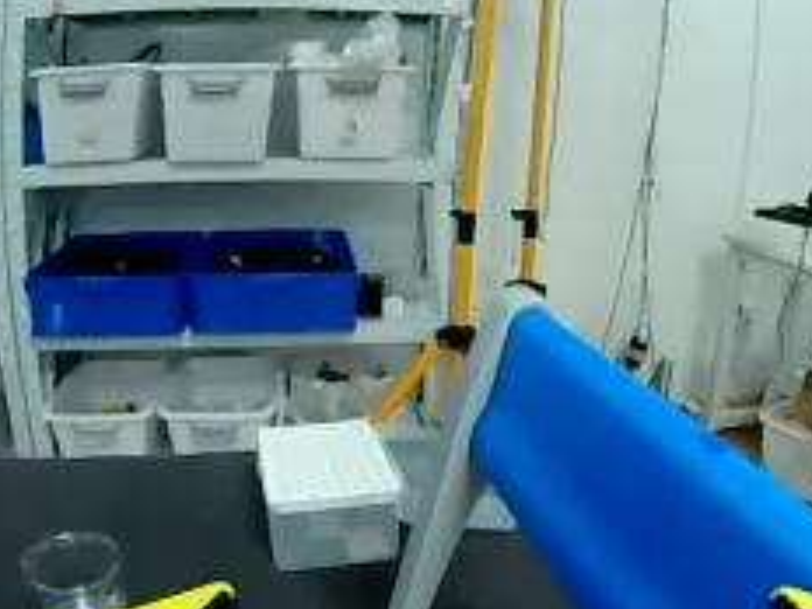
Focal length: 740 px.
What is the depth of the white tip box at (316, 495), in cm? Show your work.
Real span ≈ 10.7 cm
Endpoints: (264, 502), (403, 485)
Apparent span = √((403 - 264)² + (502 - 485)²) = 140 px
Distance from the camera = focal length × real span / apparent span = 740 × 10.7 / 140 = 56.6 cm
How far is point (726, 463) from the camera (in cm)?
18.3
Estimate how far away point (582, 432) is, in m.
0.240
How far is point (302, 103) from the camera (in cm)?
161.3
